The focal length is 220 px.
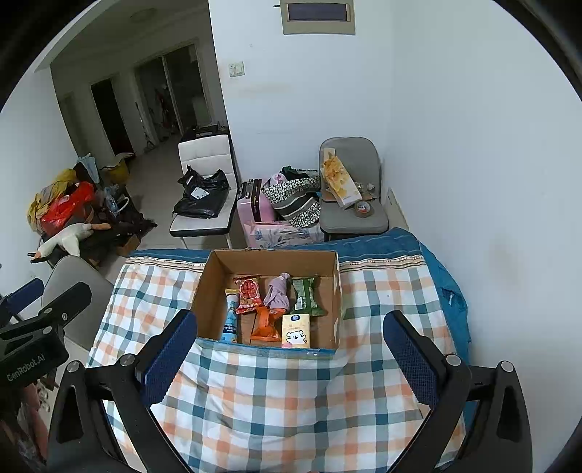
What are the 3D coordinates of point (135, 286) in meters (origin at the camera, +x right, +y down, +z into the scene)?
(-0.518, 0.132, 0.640)

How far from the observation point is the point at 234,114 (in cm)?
118.1

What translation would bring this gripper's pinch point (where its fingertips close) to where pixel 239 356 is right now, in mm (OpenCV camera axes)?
(-110, 217, 350)

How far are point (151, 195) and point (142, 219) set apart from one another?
0.896 meters

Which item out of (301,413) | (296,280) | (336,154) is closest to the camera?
(301,413)

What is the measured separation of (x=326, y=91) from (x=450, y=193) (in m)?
0.892

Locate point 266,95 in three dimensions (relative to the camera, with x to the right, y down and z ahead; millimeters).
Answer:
(-113, -879, 1088)

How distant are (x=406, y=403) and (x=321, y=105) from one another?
4.546ft

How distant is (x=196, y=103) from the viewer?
11.716 feet

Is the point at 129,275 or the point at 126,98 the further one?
the point at 126,98

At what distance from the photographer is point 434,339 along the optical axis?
444mm

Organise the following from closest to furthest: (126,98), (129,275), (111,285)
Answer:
(129,275) → (111,285) → (126,98)

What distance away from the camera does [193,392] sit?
0.415 m

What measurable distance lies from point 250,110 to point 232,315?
117.6cm

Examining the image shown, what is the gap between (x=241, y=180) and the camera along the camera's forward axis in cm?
152.3

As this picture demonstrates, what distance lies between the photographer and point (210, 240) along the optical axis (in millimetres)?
1761

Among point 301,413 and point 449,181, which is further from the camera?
point 449,181

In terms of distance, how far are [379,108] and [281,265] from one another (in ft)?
3.648

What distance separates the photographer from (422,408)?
0.349 metres

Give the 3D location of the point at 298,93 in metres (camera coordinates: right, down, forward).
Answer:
(0.069, -0.874, 1.063)

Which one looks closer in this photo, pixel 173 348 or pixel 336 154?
pixel 173 348

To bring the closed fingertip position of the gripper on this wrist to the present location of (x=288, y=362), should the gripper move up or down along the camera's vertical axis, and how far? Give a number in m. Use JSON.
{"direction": "down", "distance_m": 0.223}

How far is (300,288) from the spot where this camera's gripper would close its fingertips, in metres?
0.419

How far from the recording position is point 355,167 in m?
1.273

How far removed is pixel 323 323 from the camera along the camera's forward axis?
1.714 ft

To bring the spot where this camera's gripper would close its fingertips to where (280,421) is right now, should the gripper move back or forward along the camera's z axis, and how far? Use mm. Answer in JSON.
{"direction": "forward", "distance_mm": 248}

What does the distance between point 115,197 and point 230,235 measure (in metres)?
1.558
